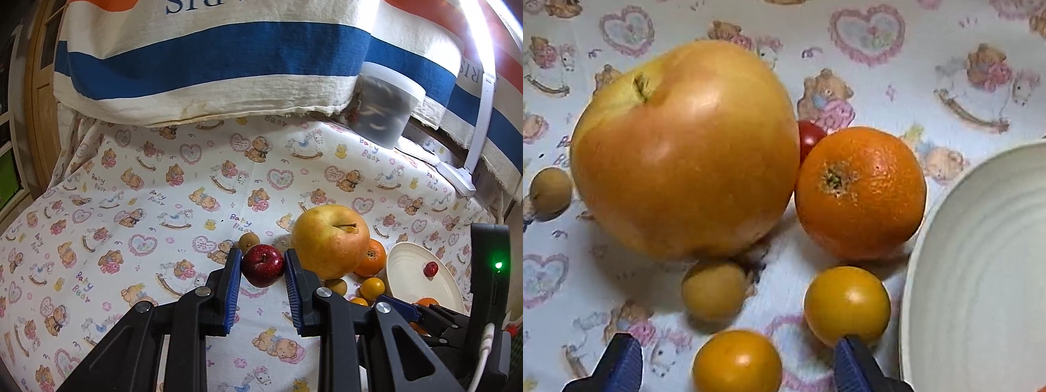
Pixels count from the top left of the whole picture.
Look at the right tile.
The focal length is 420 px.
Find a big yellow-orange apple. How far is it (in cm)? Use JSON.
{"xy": [685, 149], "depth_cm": 12.0}
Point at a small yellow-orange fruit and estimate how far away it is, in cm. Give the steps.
Pixel: (737, 372)
Edge pixels: (692, 377), (782, 377)
Span in pixels = 782 - 692 = 90 px
Actual span ~ 2.8 cm
Depth = focal length * actual span / span in pixels = 420 * 2.8 / 90 = 13.1 cm
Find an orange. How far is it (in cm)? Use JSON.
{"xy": [860, 193], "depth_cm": 13.8}
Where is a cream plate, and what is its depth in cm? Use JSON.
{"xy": [1045, 265], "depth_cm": 13.8}
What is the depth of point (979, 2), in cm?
14.1
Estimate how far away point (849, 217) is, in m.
0.141
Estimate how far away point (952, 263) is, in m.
0.141
